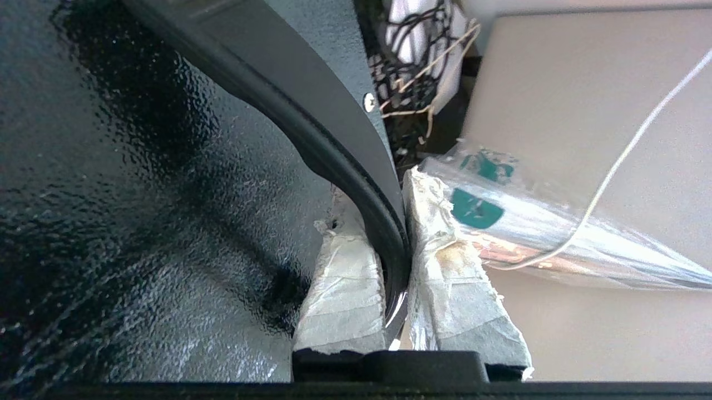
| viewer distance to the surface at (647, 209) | 545 millimetres |
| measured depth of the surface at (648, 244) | 524 millimetres |
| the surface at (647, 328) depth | 517 millimetres |
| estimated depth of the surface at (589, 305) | 553 millimetres |
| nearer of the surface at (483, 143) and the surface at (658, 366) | the surface at (658, 366) |
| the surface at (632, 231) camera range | 541 millimetres |
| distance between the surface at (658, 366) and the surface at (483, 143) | 429 millimetres |
